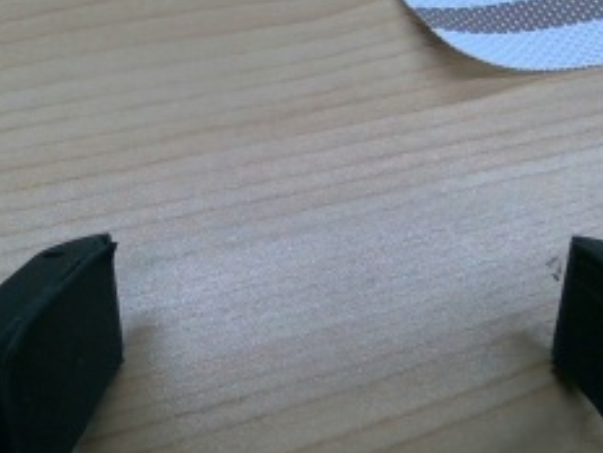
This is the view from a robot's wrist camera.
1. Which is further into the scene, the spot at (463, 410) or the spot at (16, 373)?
The spot at (463, 410).
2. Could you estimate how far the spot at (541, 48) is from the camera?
14.1 centimeters.
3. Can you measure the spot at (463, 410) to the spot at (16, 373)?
7.2 centimeters.
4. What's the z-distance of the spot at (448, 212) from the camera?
11.9 centimeters.
